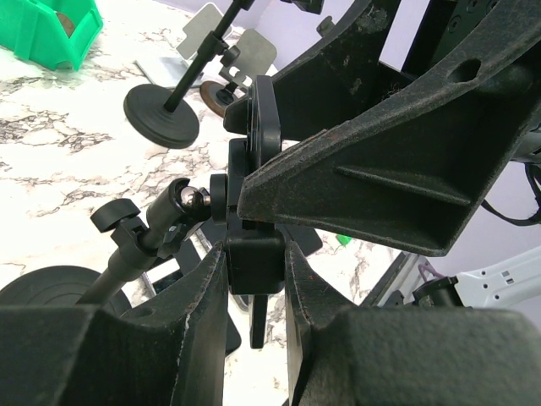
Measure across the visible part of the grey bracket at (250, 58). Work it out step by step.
Real span ≈ 9.0 cm
Edge pixels: (236, 83), (263, 37)
Apparent span = √((263 - 236)² + (83 - 37)²) = 53 px
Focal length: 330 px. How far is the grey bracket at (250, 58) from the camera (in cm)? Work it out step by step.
Distance = focal length × real span / apparent span = 330 × 9.0 / 53 = 56.0 cm
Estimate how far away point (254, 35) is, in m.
0.558
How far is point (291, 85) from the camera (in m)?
0.174
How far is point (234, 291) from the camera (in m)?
0.139
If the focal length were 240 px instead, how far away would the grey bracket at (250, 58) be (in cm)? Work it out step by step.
Distance = focal length × real span / apparent span = 240 × 9.0 / 53 = 40.8 cm
